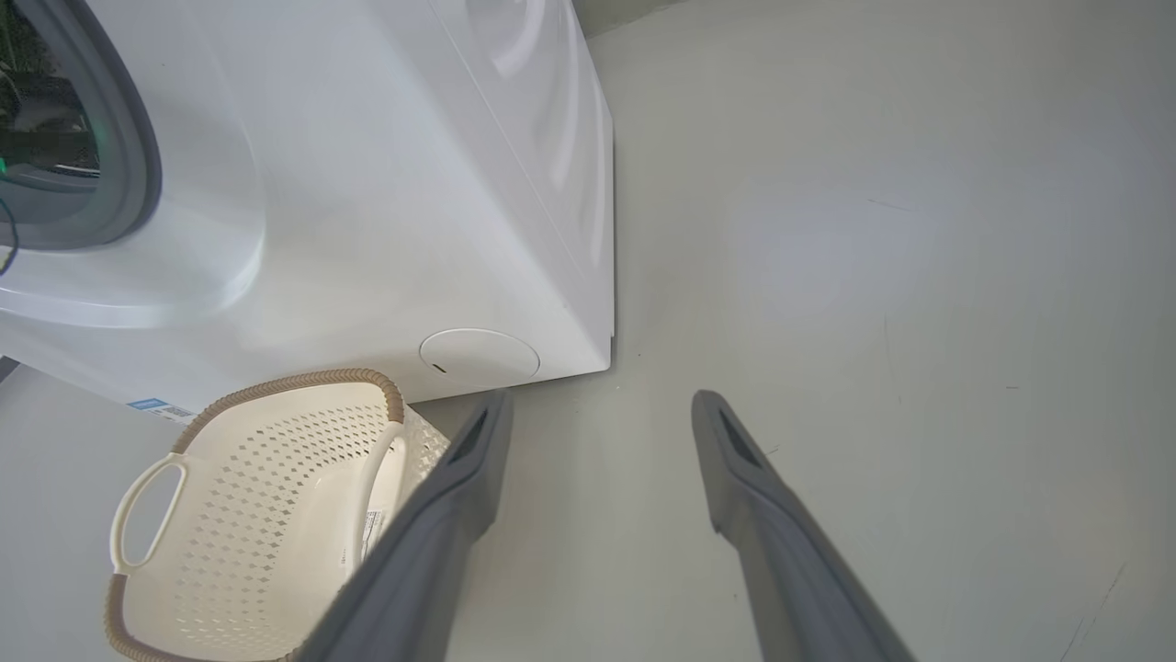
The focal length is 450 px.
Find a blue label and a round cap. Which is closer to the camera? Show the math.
Blue label: pixel (152, 404), depth: about 50.6 cm
Round cap: pixel (478, 353), depth: about 40.0 cm
Comparison: 40.0 < 50.6
Answer: round cap
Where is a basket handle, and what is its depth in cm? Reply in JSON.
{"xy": [139, 507], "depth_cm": 41.6}
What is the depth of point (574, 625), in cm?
35.0
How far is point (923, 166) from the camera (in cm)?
43.0
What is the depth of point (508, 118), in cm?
29.1
